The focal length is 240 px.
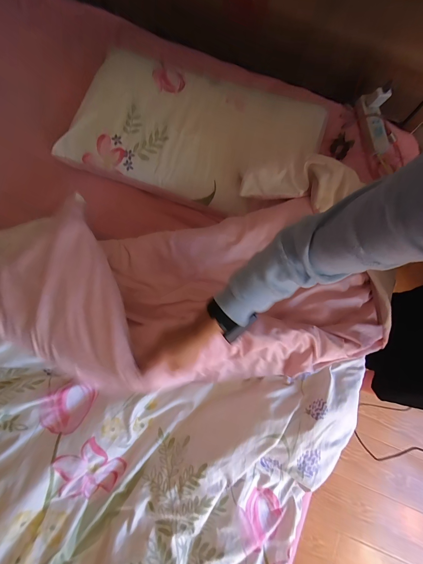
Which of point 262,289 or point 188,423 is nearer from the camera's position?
point 262,289

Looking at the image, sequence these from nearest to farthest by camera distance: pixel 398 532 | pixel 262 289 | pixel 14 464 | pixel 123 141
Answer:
pixel 262 289 → pixel 14 464 → pixel 123 141 → pixel 398 532

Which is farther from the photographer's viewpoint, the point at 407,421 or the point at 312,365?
the point at 407,421

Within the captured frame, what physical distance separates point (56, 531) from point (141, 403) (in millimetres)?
293

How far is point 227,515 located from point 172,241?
631 millimetres

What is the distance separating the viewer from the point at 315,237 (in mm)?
306

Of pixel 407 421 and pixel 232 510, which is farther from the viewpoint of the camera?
pixel 407 421

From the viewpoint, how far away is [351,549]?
85.2 cm

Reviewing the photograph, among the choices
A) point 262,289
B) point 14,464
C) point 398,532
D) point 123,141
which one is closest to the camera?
point 262,289

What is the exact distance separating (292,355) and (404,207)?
440mm

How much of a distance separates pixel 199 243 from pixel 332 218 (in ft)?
1.195

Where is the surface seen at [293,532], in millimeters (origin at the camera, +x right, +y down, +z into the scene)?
(189, 575, 555)

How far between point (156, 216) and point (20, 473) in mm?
696

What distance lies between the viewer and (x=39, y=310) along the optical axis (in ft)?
1.592

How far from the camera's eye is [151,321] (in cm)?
59.8

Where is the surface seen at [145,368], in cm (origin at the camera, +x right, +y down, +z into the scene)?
(-11.1, 14.6, 40.8)

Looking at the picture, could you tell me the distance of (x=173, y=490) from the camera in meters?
0.515

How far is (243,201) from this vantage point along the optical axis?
0.683 m

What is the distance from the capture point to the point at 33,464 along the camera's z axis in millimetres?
508

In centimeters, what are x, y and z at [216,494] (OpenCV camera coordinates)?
(1.1, 45.0, 51.1)

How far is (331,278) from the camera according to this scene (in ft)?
1.107

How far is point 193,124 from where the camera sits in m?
0.673

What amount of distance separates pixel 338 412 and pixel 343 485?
1.906 feet
